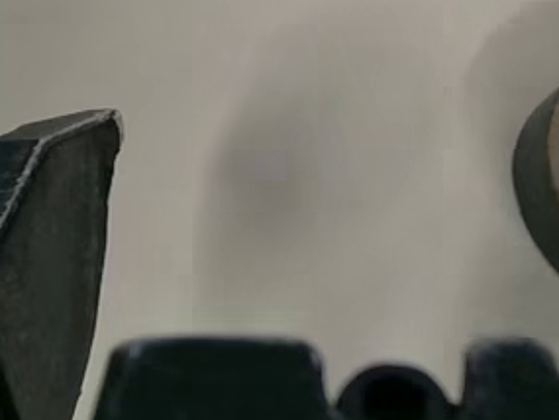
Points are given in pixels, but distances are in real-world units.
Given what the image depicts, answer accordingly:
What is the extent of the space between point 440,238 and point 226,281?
0.037 metres

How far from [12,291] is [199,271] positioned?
0.212ft

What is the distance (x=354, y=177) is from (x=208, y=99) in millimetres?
29

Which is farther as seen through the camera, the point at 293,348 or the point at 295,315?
the point at 295,315

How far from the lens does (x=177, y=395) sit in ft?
0.178

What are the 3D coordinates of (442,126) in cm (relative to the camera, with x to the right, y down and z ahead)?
(3.0, -1.5, 14.0)

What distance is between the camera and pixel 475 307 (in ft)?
0.440

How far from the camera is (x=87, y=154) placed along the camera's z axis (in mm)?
90

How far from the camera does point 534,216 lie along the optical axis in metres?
0.131

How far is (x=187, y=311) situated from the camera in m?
0.130

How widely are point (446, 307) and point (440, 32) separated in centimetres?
5.0

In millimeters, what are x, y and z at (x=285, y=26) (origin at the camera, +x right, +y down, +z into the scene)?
(1, -34, 142)

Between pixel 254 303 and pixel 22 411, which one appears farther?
pixel 254 303

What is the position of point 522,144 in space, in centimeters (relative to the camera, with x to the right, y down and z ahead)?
(4.3, -1.2, 13.4)

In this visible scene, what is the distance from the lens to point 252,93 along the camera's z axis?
13.9 centimetres

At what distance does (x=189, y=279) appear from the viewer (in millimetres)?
131

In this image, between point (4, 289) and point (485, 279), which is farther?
point (485, 279)

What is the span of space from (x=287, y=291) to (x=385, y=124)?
0.035m

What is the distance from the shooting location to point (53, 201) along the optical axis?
0.254 ft

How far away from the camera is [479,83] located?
141 millimetres

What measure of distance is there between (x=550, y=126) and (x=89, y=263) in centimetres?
7.5
